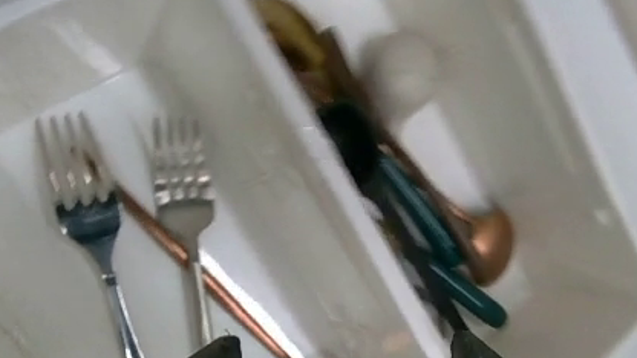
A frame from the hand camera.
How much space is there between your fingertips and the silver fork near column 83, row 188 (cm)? About 18.3 centimeters.
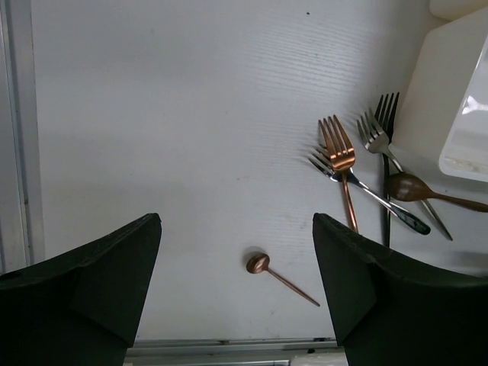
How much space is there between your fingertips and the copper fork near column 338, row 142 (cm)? About 21.2 centimeters.
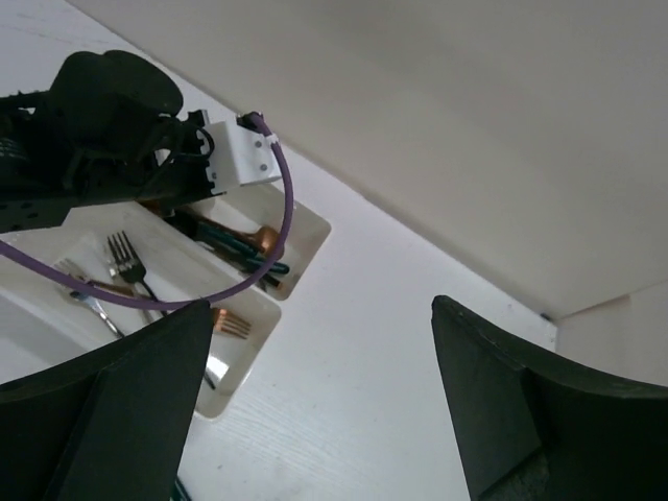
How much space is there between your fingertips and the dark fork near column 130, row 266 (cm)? About 41.1 centimeters.
